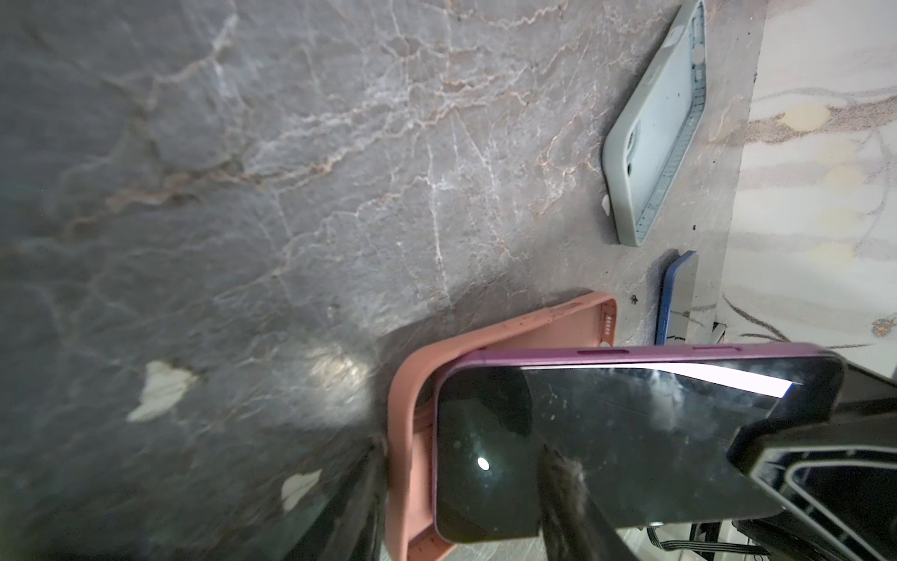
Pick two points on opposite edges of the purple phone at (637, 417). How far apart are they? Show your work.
Physical size ~ 6.5 cm
Endpoints: (636, 347), (640, 525)
Size in the image = sqrt((640 - 636)**2 + (525 - 347)**2) = 178 px
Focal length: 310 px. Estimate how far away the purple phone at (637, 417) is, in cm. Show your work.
Distance from the camera = focal length * physical size / size in the image = 310 * 6.5 / 178 = 11.3 cm
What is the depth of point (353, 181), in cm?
7.9
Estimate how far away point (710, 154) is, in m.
0.314
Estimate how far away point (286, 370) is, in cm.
7.5
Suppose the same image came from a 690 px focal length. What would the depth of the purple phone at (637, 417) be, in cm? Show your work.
Distance from the camera = focal length * physical size / size in the image = 690 * 6.5 / 178 = 25.2 cm
